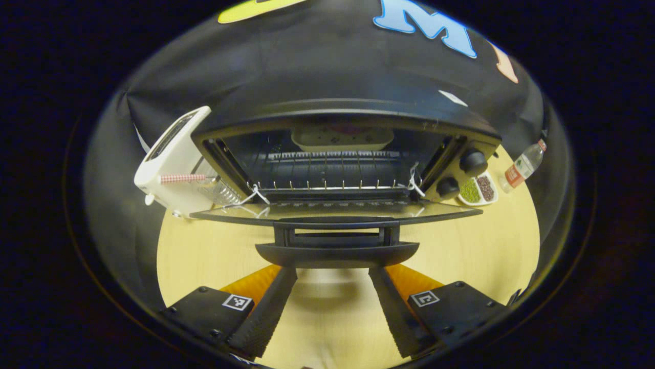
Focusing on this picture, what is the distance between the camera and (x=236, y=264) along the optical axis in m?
0.186

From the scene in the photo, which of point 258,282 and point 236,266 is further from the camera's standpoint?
point 236,266

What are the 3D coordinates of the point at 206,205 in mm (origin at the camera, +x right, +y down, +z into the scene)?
(-232, 37, 251)

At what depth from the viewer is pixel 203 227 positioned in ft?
0.732

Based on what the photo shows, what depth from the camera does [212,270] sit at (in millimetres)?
177

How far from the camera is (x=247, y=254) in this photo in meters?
0.196

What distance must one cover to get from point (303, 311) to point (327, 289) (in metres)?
0.050

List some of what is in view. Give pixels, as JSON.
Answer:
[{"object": "wire rack", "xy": [327, 177]}, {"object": "pale dish", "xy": [342, 137]}, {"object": "black electric oven", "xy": [353, 118]}, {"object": "white toaster", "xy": [171, 166]}, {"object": "door handle", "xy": [337, 252]}, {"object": "plastic bottle", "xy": [522, 166]}]

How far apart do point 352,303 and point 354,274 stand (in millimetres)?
47

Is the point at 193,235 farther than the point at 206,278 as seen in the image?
Yes

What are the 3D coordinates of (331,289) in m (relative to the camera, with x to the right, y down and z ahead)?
(0.005, 0.144, 0.168)

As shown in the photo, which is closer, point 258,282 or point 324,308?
point 258,282

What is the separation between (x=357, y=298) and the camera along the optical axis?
158mm

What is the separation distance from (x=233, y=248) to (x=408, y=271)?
0.759ft

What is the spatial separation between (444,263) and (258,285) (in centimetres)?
24.0

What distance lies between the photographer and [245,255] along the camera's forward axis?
0.195 m

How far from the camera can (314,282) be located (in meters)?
0.174

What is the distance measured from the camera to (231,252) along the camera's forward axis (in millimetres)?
197
